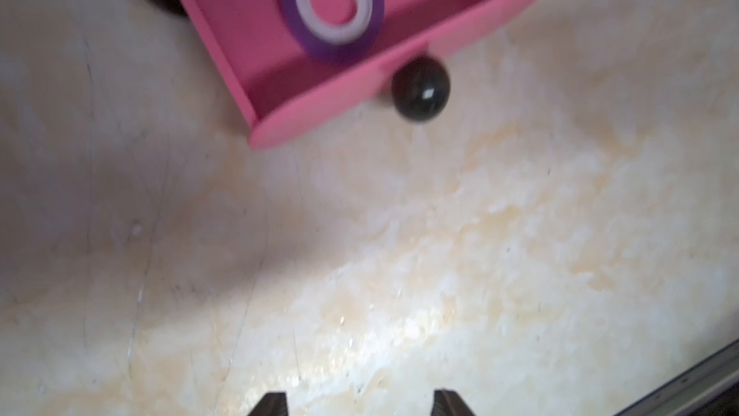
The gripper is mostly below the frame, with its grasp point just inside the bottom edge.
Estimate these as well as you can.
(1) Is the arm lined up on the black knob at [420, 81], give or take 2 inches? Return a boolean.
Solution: false
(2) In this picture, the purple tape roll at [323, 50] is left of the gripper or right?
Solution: left
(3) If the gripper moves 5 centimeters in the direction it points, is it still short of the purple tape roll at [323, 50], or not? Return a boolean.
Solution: true
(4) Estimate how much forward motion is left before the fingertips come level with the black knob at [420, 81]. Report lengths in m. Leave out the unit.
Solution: 0.100
